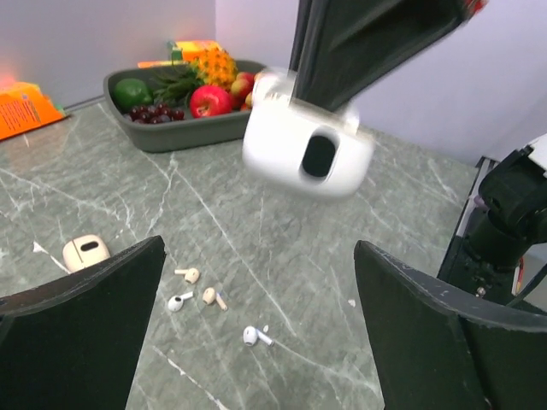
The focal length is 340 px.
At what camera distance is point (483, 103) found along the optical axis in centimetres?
61.6

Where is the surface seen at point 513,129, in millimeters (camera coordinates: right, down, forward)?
(444, -144, 610)

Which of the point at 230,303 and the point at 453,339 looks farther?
the point at 230,303

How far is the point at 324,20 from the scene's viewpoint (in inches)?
5.50

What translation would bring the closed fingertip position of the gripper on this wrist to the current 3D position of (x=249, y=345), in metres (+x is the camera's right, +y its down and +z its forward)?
(-0.017, 0.123, 0.190)

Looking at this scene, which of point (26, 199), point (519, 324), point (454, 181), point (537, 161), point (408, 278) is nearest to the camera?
point (519, 324)

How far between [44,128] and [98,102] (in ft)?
0.43

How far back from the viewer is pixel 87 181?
0.51 meters

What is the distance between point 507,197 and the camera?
37.0 centimetres

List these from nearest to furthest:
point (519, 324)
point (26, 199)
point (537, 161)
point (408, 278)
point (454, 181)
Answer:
point (519, 324) < point (408, 278) < point (537, 161) < point (26, 199) < point (454, 181)

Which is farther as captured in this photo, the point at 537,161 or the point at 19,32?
the point at 19,32

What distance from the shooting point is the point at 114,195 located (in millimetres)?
489

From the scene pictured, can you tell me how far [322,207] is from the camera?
510 millimetres

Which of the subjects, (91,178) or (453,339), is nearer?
(453,339)

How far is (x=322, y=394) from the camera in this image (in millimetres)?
311

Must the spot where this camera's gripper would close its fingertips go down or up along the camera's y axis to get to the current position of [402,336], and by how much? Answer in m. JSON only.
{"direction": "down", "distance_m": 0.019}

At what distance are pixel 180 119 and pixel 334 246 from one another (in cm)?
34.6

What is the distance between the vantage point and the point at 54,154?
549 millimetres

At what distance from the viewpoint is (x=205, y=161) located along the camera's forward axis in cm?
57.0

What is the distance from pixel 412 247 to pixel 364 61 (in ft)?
1.22

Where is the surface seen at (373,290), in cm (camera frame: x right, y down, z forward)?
(3.7, 3.0, 12.0)

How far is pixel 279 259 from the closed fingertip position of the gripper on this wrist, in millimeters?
282

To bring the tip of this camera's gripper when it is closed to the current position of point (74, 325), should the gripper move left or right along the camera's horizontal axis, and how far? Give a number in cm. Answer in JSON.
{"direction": "left", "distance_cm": 4.4}

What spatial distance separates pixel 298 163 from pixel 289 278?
0.30 m

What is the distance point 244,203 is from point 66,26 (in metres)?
0.50

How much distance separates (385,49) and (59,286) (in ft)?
0.51

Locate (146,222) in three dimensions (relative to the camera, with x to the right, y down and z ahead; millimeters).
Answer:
(-171, 21, 454)
